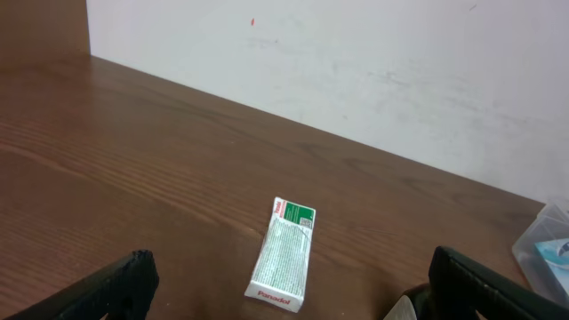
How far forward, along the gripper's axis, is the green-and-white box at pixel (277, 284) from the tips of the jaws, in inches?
4.2 inches

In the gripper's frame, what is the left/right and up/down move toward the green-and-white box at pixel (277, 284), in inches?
0.3 inches to the left / 5.3 inches down

